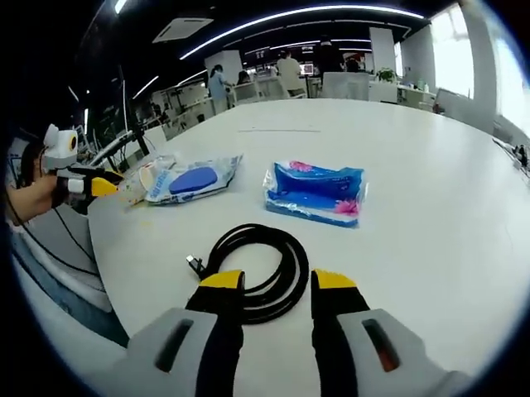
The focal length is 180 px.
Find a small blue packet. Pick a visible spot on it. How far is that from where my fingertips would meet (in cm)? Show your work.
Where the fingertips would meet: at (288, 264), depth ≈ 12.8 cm
Small blue packet: at (304, 190), depth ≈ 24.2 cm
Ahead = object depth − fingertip depth = 24.2 − 12.8 = 11.4 cm
Right of the fingertips ≈ 3.1 cm
Down from the fingertips ≈ -5.9 cm
Distance = √(ahead² + right² + down²) = √(11.4² + 3.1² + (-5.9)²) = 13.2 cm
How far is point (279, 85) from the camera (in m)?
2.009
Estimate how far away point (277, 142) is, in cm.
42.6
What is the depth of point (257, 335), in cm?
11.3
